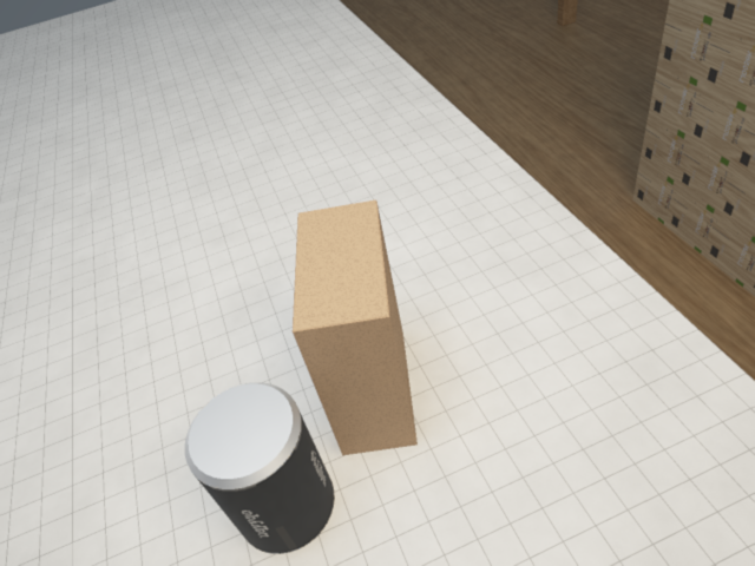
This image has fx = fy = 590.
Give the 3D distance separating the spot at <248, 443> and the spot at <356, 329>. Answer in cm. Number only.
9.5
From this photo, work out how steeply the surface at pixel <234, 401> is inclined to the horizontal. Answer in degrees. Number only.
0
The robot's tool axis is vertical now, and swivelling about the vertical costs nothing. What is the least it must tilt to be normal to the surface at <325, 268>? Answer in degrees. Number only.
0
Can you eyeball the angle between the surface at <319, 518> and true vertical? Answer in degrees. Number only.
0
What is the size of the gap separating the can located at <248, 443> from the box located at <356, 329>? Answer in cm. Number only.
1.7
